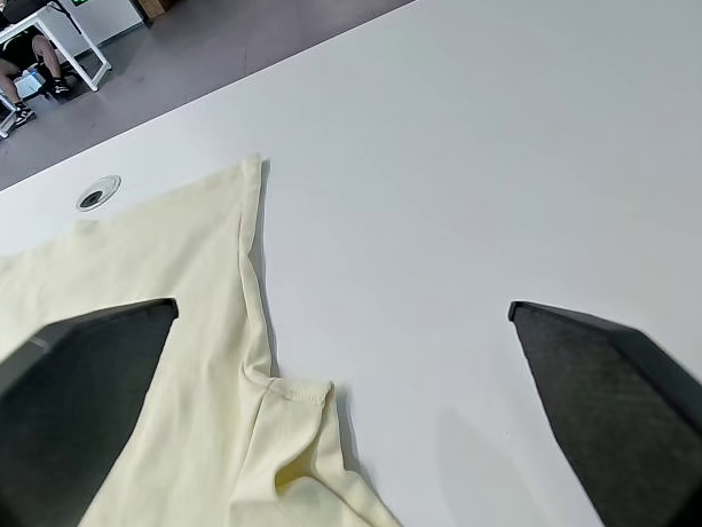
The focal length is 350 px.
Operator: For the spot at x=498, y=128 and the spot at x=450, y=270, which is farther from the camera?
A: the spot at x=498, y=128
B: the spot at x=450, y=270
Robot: A: the spot at x=498, y=128
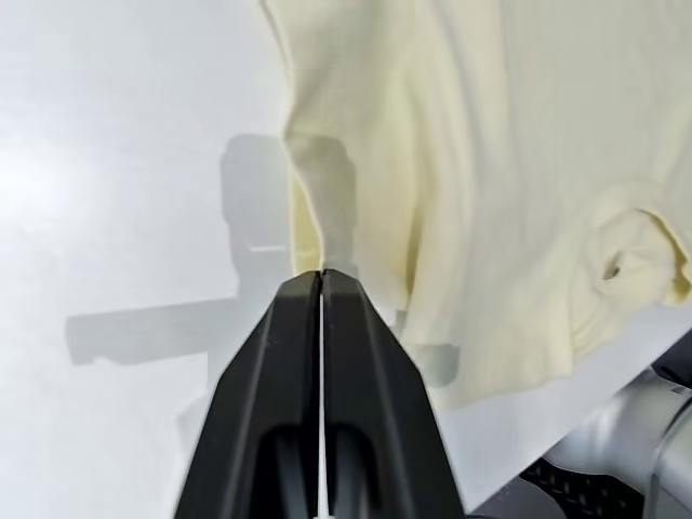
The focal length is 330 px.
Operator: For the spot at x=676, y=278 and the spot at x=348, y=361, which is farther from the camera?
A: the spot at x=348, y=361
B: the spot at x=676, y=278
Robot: B: the spot at x=676, y=278
